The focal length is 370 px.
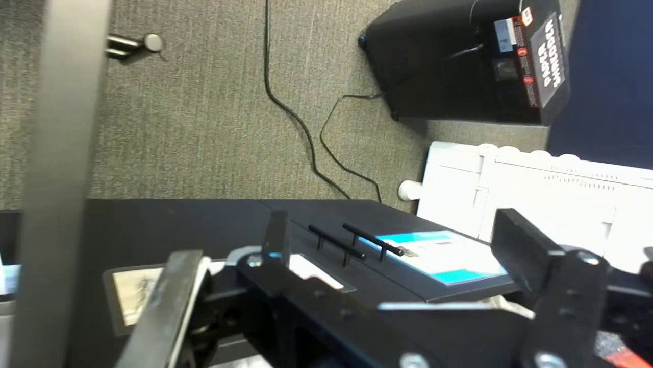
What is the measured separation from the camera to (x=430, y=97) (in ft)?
3.664

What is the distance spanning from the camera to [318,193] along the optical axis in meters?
1.286

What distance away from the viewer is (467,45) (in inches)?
34.42

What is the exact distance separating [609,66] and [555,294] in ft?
7.048

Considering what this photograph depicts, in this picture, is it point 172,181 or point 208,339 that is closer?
point 208,339

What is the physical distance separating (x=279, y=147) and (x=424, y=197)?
66.2 cm

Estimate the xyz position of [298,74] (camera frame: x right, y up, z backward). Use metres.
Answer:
(-0.089, 0.333, -1.134)

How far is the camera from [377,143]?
4.532ft

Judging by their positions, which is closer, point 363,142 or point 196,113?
point 196,113

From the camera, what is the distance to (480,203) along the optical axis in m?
1.270

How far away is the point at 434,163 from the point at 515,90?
25.38 inches

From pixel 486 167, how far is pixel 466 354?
128.0cm

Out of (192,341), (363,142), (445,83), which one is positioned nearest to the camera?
(192,341)

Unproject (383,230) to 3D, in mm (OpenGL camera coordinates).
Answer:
(126, -103, -849)

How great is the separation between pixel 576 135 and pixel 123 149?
1.948m

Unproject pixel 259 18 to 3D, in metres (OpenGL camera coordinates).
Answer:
(-0.187, 0.460, -1.034)

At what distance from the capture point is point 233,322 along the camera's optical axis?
11.5 cm

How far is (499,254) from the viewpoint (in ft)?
0.516

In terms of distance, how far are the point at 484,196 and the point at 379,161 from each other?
38.8 cm

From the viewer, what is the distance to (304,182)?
1242 millimetres

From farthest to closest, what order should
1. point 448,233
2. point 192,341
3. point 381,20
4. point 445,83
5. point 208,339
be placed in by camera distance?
point 381,20, point 445,83, point 448,233, point 208,339, point 192,341

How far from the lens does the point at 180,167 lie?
1002mm

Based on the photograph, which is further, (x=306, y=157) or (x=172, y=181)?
(x=306, y=157)
